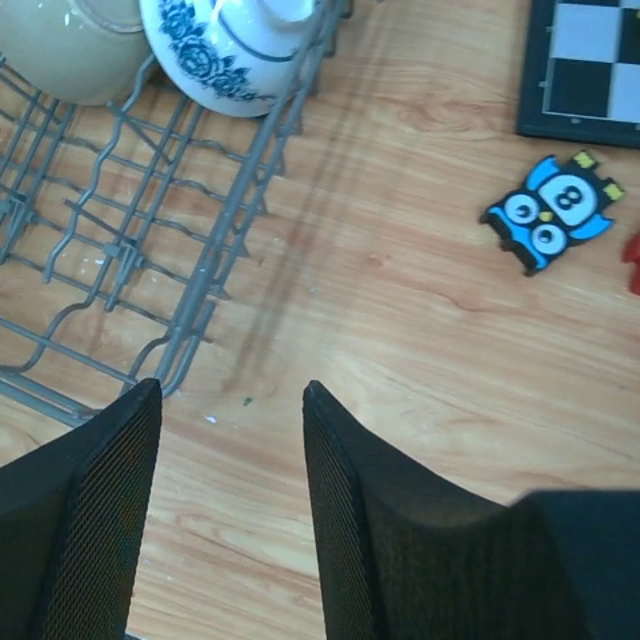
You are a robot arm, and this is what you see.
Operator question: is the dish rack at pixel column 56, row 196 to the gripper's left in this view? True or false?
True
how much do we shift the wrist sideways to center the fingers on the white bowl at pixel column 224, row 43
1.0 centimetres left
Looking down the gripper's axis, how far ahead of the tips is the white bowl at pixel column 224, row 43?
22.0 centimetres
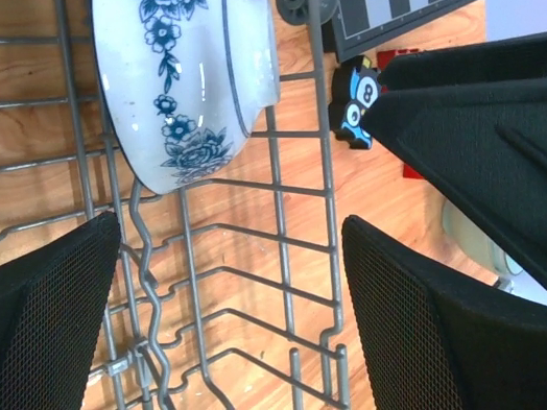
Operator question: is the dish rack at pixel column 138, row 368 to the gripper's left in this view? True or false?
True
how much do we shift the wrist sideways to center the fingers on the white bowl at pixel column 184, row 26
1.6 centimetres left
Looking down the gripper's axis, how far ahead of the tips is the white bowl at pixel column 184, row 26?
5.3 centimetres
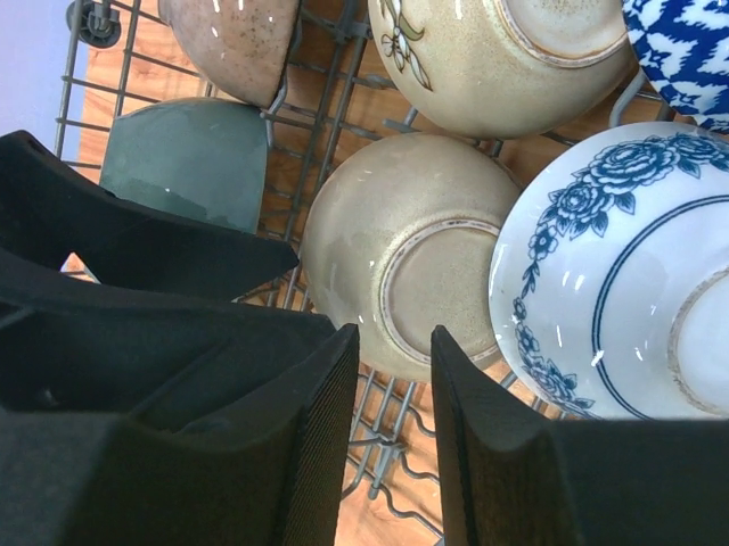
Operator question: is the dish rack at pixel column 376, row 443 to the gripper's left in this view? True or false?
True
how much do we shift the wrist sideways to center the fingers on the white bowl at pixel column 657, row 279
7.3 centimetres right
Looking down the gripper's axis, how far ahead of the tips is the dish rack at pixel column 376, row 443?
3.3 centimetres
